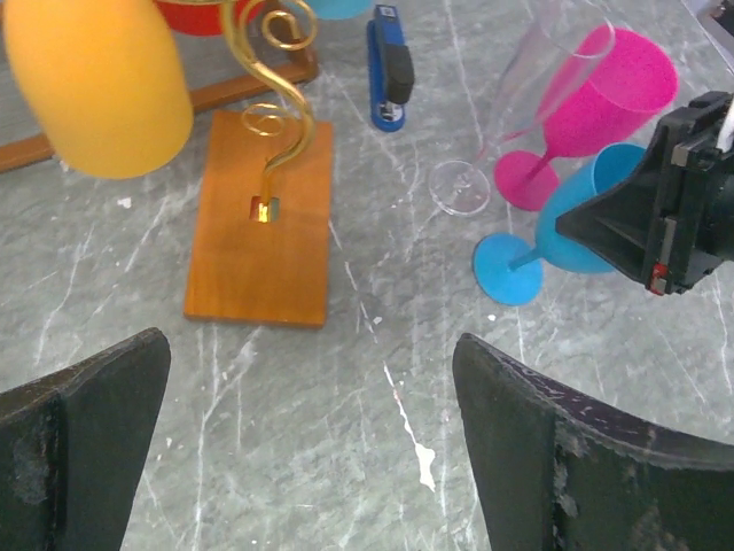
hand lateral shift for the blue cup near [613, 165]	21.6 cm right.
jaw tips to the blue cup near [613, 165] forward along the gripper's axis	21.9 cm.
